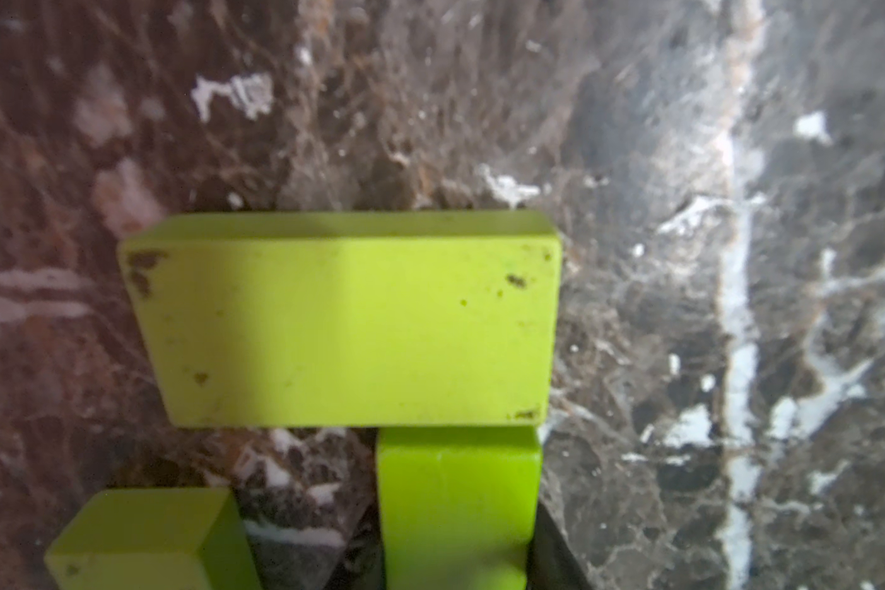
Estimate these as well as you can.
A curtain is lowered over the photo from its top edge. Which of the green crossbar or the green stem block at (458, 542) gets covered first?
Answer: the green crossbar
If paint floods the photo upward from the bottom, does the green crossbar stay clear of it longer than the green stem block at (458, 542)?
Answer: yes
